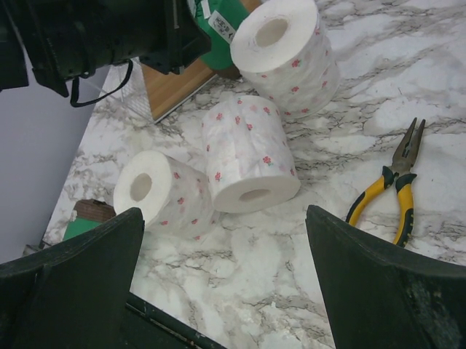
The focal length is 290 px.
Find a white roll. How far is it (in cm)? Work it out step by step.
Location: (282, 54)
Edges: (242, 74), (329, 42)
Span in the image = √((329 - 242)² + (74 - 42)²) = 93 px
Real span ≈ 10.8 cm
Depth = focal length × real span / span in the image = 290 × 10.8 / 93 = 33.7 cm
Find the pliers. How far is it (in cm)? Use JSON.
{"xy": [398, 174], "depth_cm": 31.3}
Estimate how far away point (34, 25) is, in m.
0.213
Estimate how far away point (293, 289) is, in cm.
34.5
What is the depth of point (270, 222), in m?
0.388
